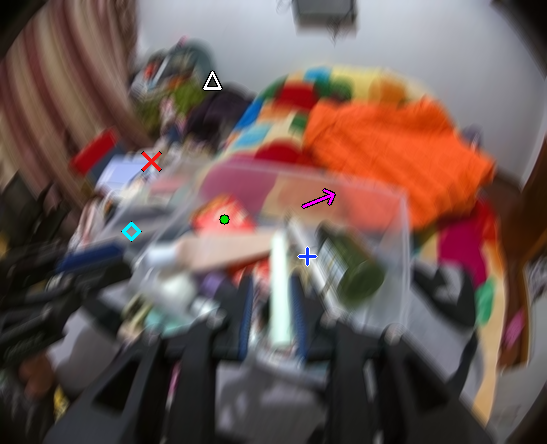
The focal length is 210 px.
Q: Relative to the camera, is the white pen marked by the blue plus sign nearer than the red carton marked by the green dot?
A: yes
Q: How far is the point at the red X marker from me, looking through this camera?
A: 30 in
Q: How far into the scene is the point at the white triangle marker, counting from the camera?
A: 55 in
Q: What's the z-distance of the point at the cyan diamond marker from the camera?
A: 8 in
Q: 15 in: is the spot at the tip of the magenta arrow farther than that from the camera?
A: no
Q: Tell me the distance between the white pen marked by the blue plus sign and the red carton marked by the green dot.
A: 4 in
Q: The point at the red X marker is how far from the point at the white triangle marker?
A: 44 in
